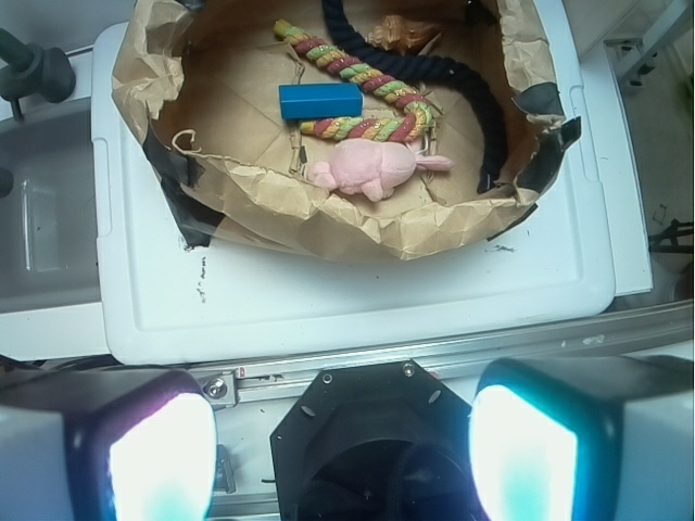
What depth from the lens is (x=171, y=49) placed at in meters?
0.197

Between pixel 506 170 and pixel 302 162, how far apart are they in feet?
0.505

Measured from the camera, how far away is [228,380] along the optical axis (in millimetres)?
270

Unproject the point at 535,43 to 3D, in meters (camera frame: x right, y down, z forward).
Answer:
(0.110, -0.119, 0.180)

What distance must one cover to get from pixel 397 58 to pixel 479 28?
0.064m

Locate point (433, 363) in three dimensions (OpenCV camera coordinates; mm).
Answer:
(80, 75, 273)

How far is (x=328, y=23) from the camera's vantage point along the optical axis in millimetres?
277

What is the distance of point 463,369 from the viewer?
27.2 cm

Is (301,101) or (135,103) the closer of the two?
(135,103)

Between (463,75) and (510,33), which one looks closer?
(510,33)

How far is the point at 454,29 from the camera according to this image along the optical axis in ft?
0.892

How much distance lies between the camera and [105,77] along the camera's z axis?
28.4cm

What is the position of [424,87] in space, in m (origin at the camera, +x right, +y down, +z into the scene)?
(0.076, -0.144, 0.283)

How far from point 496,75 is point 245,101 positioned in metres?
0.194

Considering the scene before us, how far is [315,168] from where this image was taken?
0.886ft

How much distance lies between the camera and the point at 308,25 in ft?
0.921

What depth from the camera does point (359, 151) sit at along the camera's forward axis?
26.1 cm

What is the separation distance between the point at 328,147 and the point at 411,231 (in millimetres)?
125

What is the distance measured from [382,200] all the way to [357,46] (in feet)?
0.416

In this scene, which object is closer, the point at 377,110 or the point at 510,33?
the point at 510,33
